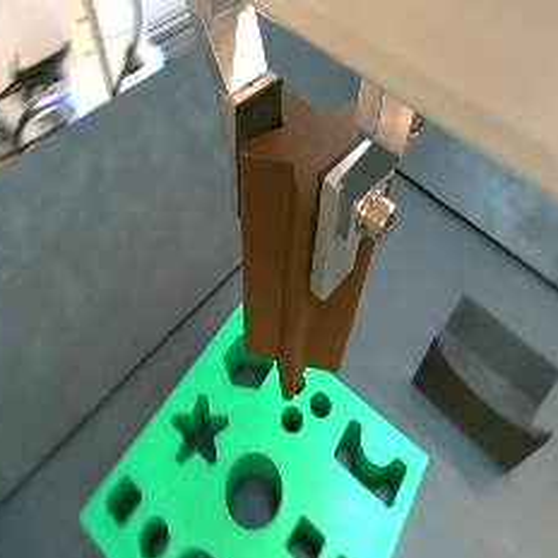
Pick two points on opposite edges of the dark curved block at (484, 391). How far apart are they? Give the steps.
True span: about 11.3 cm
Edges: (457, 424), (525, 343)
Apparent span = sqrt((525 - 457)^2 + (424 - 343)^2) = 106 px
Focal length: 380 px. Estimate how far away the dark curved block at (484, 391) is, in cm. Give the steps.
Distance from the camera = focal length * true span / apparent span = 380 * 11.3 / 106 = 40.5 cm
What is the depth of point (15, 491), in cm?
38.6
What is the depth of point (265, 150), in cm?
12.9
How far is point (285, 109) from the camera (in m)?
0.14
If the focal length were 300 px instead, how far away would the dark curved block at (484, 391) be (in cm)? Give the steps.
Distance from the camera = focal length * true span / apparent span = 300 * 11.3 / 106 = 32.0 cm
